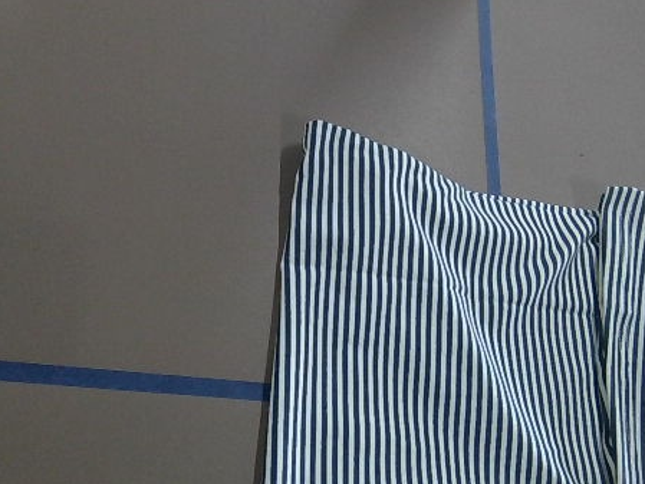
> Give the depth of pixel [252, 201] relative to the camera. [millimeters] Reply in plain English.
Pixel [252, 201] has a depth from the camera of 394 mm.
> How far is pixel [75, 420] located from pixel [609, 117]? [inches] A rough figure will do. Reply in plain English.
The estimated distance from pixel [609, 117] to pixel [75, 420] is 17 in.
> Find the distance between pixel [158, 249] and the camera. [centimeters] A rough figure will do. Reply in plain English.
The distance from the camera to pixel [158, 249] is 37 cm.
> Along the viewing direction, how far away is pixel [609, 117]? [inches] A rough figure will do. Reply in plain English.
The distance between the lens and pixel [609, 117] is 20 in.
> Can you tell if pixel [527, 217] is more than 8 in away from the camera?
yep
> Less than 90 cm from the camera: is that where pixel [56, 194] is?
yep
